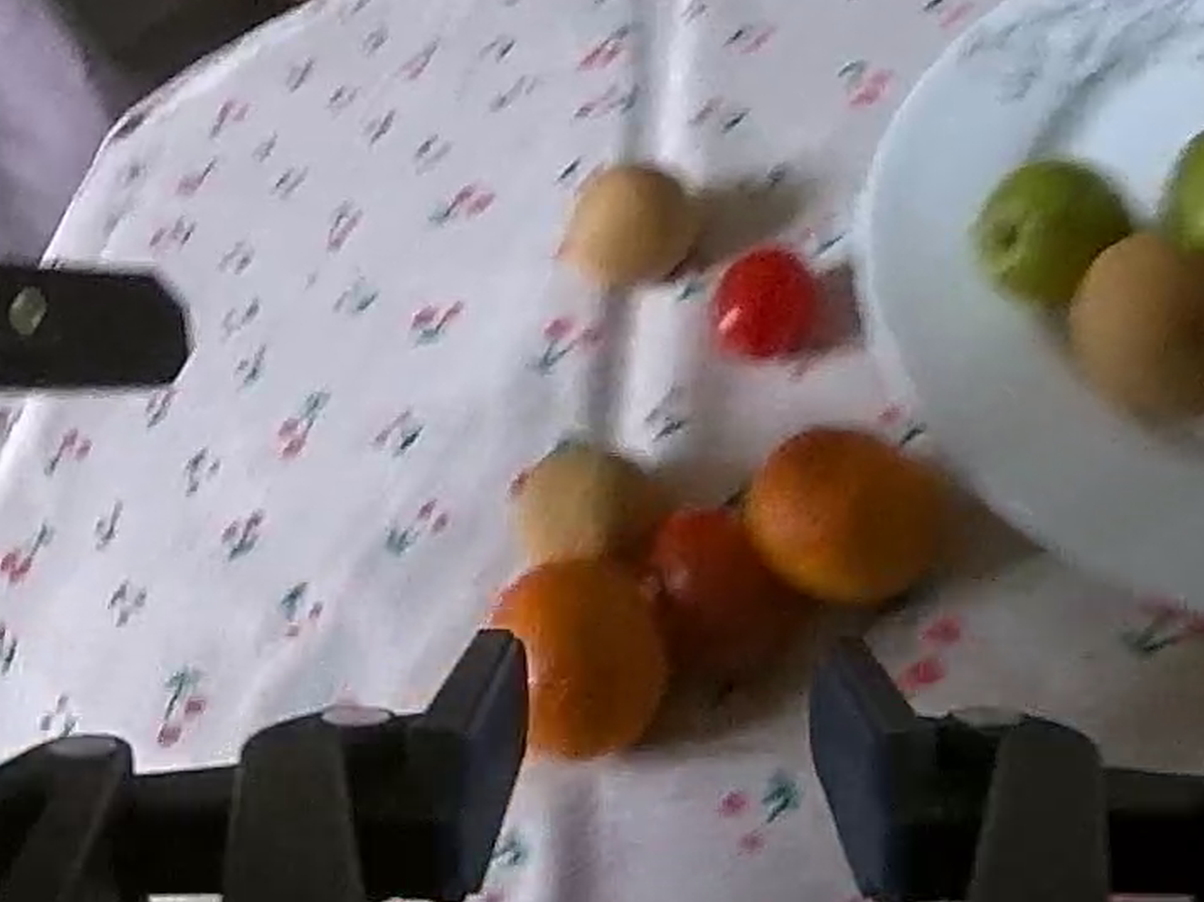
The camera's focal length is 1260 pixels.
> Before I do anything, I need to know how wide the red tomato is.
a: 2.1 centimeters b: 4.3 centimeters c: 1.0 centimeters
a
> Tell me the distance from the viewpoint to the tan fruit.
a: 26.8 centimeters b: 54.7 centimeters
a
> What's the distance to the red tomato from the camera position?
a: 24.5 centimeters b: 12.1 centimeters
a
